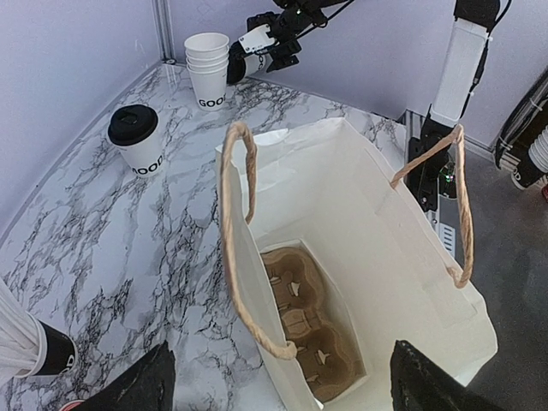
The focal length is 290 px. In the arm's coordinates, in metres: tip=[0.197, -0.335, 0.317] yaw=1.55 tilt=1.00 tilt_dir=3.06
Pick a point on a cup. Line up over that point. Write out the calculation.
Cup: pixel (134, 123)
Going straight down, the gripper lands at: (260, 372)
Offset right in the image ≈ -0.218 m
Offset up in the image ≈ 0.337 m
Image right, in the arm's axes = (cos(yaw), sin(yaw)) = (cos(1.55), sin(1.55)) = (0.021, 1.000)
Image up, in the arm's axes = (-sin(yaw), cos(yaw)) = (-1.000, 0.021)
Move = offset right × image right + offset up × image up = -0.218 × (0.021, 1.000) + 0.337 × (-1.000, 0.021) = (-0.342, -0.211) m
Goal = tip + move = (0.197, -0.335) + (-0.342, -0.211) = (-0.145, -0.546) m
Length of the move = √((-0.342)² + (-0.211)²) = 0.402 m
Lined up to begin with (within 0.02 m)? 0.402 ≥ 0.02, so no
